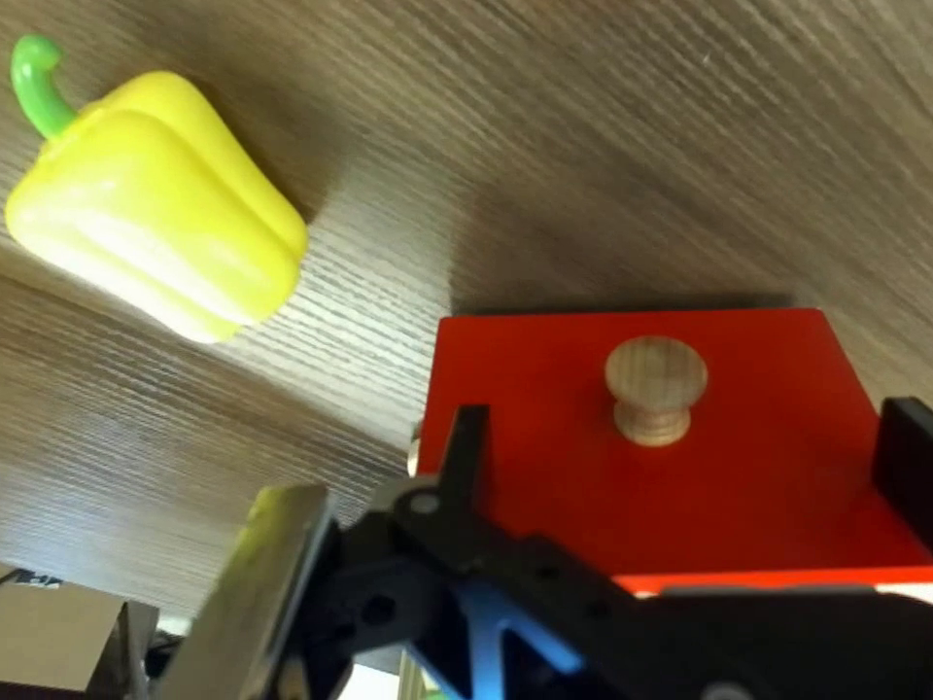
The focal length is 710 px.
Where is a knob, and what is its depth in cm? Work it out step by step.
Pixel: (656, 384)
Edge pixels: (656, 335), (656, 447)
Span in the image = 447 − 335 = 112 px
Actual span ≈ 2.7 cm
Depth = focal length × actual span ÷ span in the image = 710 × 2.7 ÷ 112 = 17.1 cm
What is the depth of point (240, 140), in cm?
19.2
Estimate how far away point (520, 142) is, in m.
0.193
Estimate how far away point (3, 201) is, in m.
0.203
